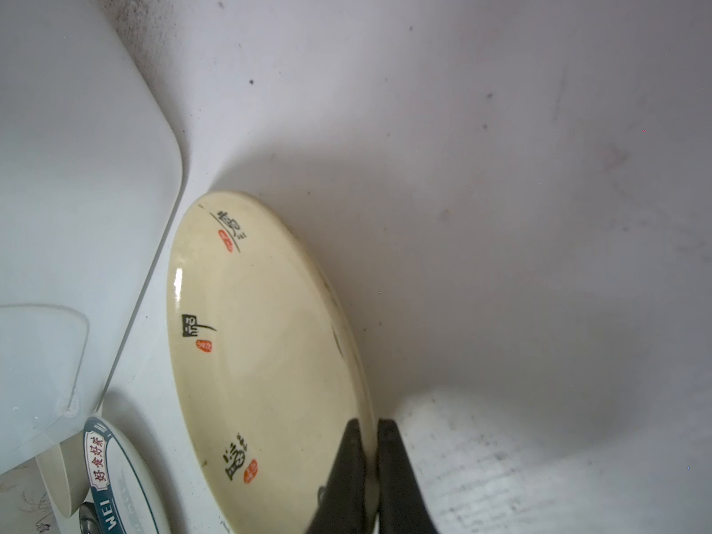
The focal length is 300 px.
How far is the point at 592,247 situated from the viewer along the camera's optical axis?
70 mm

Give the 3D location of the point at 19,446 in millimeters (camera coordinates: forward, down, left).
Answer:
(264, 141, 282)

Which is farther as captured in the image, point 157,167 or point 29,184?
point 157,167

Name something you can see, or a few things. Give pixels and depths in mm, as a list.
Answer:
- pale yellow plate (259, 346): 143 mm

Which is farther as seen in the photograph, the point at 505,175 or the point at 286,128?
the point at 286,128

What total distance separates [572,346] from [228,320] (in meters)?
0.142

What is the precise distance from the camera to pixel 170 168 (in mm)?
160

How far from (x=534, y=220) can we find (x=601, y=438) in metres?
0.056

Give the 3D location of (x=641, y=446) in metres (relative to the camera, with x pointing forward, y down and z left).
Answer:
(0.070, 0.041, -0.070)

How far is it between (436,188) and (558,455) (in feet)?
0.259

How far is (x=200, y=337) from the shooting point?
0.165m

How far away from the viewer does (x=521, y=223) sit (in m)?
0.078

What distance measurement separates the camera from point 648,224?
0.064 metres

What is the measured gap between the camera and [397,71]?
9.1 centimetres

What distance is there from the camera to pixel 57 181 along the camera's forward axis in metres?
0.125

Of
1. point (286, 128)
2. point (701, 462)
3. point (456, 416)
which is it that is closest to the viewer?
point (701, 462)

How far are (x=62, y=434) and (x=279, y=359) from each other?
0.331 metres

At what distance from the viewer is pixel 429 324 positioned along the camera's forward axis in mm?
97
